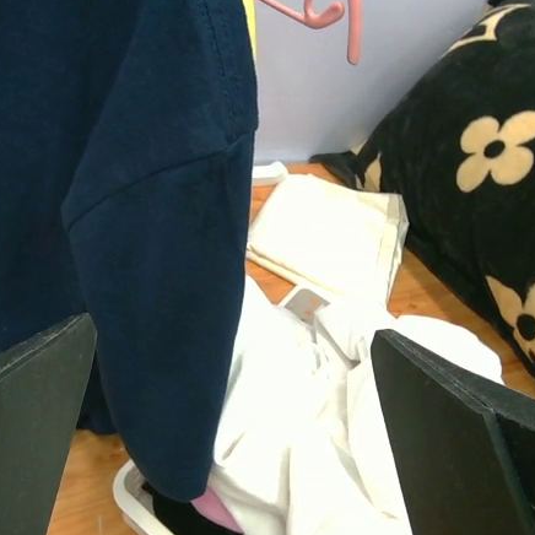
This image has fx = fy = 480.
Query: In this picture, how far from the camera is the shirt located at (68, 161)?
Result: The camera is 227 mm from the shirt located at (68, 161).
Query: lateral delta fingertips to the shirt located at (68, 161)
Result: 81 mm to the left.
